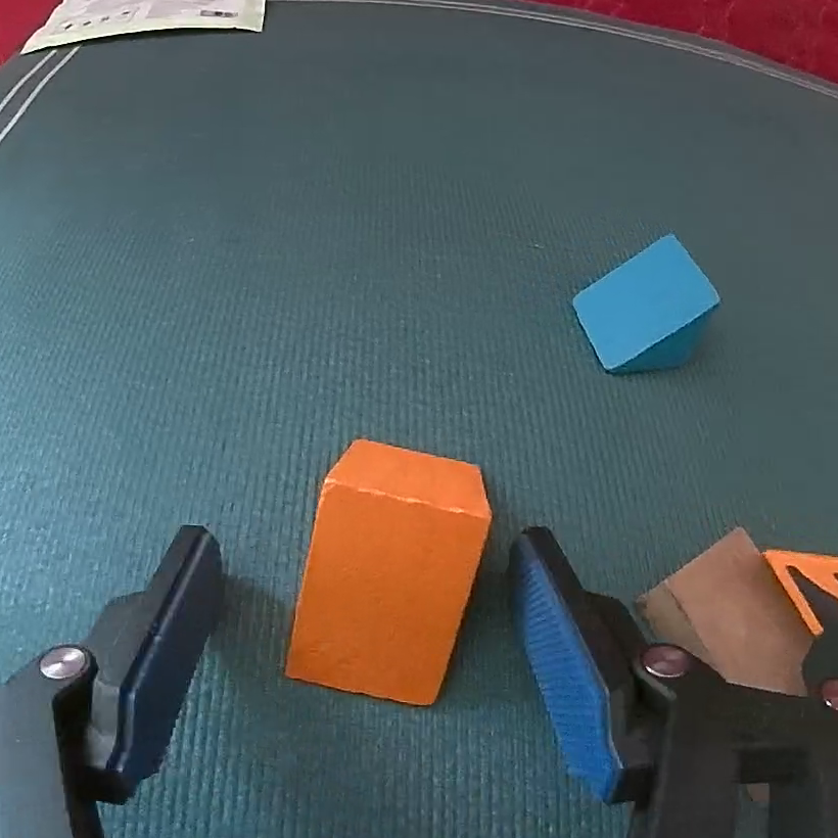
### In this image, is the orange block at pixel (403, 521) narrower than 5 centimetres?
yes

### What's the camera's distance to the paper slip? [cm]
32.8 centimetres

